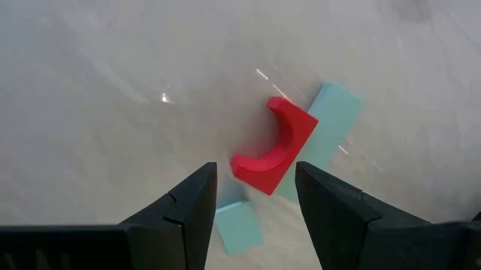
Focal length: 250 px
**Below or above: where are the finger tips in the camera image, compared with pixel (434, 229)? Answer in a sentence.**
The finger tips appear above pixel (434, 229) in the camera image.

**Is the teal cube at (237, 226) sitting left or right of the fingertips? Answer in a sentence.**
Relative to the gripper, the teal cube at (237, 226) is on the left.

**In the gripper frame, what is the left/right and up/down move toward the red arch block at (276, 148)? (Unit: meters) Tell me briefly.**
Move the gripper 0.018m right and 0.020m down.

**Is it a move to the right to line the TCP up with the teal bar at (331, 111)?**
Yep

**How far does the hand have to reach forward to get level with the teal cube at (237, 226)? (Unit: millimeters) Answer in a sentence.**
The approach depth from the fingertips to the teal cube at (237, 226) is about 53mm.

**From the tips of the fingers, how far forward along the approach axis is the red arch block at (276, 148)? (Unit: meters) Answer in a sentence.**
The approach-axis offset between the TCP and the red arch block at (276, 148) is 0.073m.

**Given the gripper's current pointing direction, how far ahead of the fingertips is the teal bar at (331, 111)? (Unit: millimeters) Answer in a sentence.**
The remaining forward travel before the fingers are even with the teal bar at (331, 111) is 85mm.

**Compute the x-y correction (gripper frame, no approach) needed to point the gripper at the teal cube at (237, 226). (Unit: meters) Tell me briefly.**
You'd move 0.012m left and 0.076m down.

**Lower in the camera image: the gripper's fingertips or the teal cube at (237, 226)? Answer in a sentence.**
The teal cube at (237, 226) is lower in the camera image.

